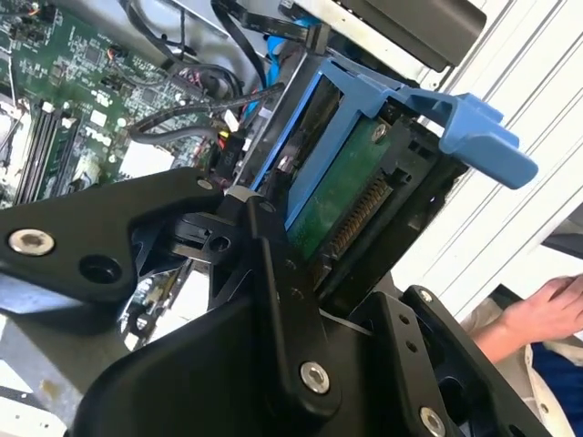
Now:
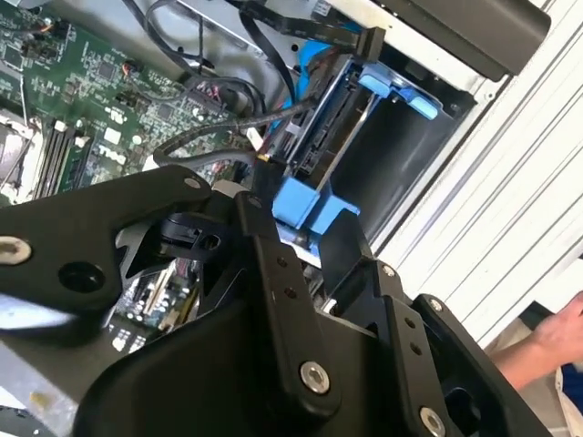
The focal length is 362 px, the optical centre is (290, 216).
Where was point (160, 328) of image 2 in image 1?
[144, 304]
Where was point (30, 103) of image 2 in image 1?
[18, 84]
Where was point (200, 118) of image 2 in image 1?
[182, 103]
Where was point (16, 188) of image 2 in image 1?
[5, 166]
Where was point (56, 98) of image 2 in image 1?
[44, 80]
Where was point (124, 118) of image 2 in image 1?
[109, 101]
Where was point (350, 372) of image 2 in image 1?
on the gripper
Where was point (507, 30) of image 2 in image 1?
[448, 26]
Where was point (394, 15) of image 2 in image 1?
[349, 10]
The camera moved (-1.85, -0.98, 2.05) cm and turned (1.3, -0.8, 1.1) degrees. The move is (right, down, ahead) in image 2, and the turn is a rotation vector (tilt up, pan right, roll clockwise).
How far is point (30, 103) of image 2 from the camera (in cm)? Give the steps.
In image 1: (18, 84)
Lens distortion: small
Corrected for the turn = (18, 84) rotated by (-1.3, 0.8, -1.1) degrees = (26, 100)
Shift in x = 26 − 30 = -4 px, too small to triangulate
Depth ≈ 33.0 cm
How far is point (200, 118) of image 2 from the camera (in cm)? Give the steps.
In image 1: (182, 103)
Lens distortion: small
Corrected for the turn = (182, 103) rotated by (-1.3, 0.8, -1.1) degrees = (186, 114)
Shift in x = 186 − 200 = -14 px
Pixels from centre = 186 − 290 = -104 px
Depth = (focal length × move right − pixels from centre × move ahead) / shift = (362 × (-1.85) − (-104) × 2.05) / (-14) = (-669.7 − (-213.2)) / (-14) = -456.5 / (-14) = 32.6 cm
